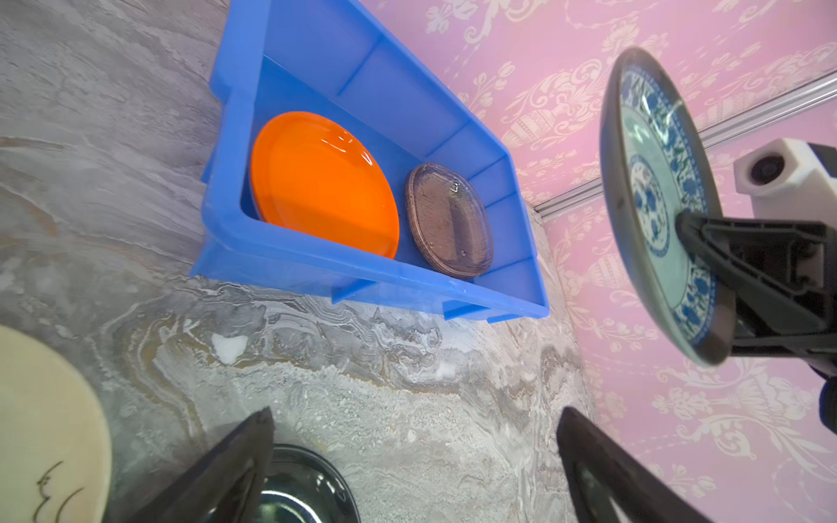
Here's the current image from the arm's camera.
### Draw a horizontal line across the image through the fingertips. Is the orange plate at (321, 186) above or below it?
Above.

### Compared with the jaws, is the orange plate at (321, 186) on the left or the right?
left

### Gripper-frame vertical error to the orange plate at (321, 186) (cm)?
up 2.2

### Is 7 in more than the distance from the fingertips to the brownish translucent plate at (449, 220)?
No.

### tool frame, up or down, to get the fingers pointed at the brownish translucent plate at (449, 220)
down

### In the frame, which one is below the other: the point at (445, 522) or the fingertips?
The point at (445, 522).

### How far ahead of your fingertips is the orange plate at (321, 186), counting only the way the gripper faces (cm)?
20.0

